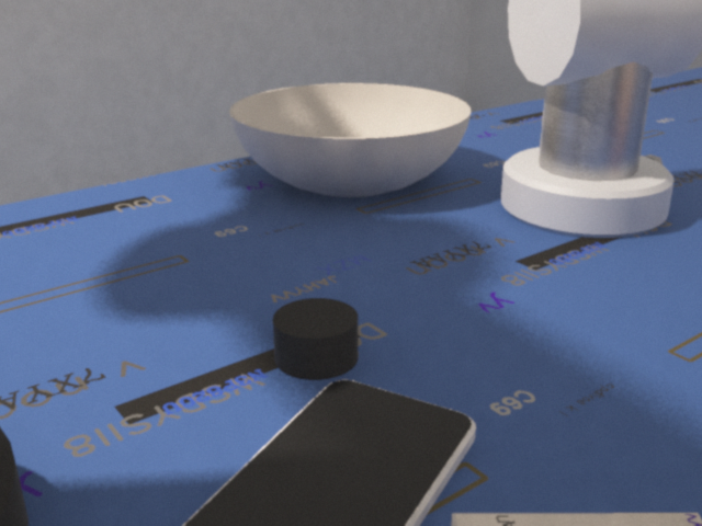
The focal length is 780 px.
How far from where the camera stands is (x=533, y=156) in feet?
2.02

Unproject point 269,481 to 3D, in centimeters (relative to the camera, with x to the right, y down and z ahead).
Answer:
(-3.2, 8.5, 30.4)

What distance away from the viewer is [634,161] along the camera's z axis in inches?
22.09

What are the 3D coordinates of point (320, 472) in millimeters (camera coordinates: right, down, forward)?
(-12, 83, 308)

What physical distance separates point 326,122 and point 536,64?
24.4cm

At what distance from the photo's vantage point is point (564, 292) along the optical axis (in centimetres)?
47.2

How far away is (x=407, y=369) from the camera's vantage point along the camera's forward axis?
1.289ft

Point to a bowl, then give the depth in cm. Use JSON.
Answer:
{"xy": [350, 118], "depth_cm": 73.6}

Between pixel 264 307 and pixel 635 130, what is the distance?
296 millimetres

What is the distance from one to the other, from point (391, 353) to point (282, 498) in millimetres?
129

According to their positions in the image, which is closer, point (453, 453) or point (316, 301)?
point (453, 453)

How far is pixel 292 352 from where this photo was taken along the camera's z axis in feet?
1.25

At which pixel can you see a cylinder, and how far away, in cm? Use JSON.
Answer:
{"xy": [316, 339], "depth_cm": 37.5}

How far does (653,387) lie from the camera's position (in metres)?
0.38

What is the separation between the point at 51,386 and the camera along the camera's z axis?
0.38 m

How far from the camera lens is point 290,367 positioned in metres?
0.39

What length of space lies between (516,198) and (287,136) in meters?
0.17

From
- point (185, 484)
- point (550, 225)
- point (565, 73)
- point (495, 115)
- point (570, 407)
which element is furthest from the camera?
point (495, 115)

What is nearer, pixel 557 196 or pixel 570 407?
pixel 570 407
